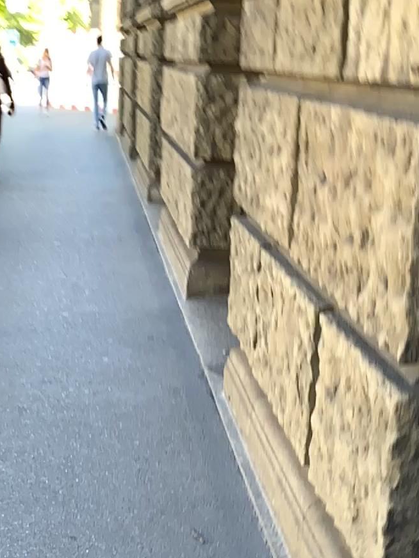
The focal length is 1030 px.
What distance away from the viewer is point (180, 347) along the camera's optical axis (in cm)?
490

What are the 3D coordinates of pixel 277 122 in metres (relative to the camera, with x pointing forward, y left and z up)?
(3.20, -0.21, 0.48)

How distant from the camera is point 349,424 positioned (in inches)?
90.8

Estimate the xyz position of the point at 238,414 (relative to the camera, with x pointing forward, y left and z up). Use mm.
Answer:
(3976, -114, -528)

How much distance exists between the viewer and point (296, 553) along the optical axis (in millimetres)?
2725

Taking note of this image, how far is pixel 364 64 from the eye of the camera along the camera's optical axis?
224cm

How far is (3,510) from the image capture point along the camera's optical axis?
10.2 feet

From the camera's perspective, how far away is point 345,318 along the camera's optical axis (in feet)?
7.75

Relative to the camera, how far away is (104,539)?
9.67 feet

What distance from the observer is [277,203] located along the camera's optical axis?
10.4 ft

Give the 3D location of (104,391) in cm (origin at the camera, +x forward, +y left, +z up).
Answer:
(423, 44, -46)

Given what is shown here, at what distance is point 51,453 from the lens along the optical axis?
356 cm
